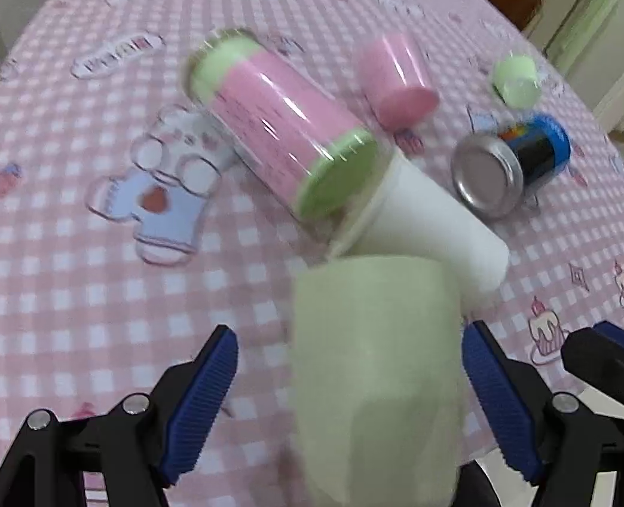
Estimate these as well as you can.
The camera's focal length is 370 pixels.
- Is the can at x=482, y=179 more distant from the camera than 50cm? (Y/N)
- N.
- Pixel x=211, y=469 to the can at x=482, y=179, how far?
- Approx. 25.4cm.
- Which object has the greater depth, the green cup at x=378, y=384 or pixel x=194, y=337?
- Pixel x=194, y=337.
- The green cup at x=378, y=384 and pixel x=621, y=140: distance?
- Approx. 335.0cm.
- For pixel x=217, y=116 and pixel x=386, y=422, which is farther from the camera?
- Pixel x=217, y=116.
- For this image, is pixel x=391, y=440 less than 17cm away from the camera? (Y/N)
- Y.
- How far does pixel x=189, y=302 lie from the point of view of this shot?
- Approx. 19.4cm.
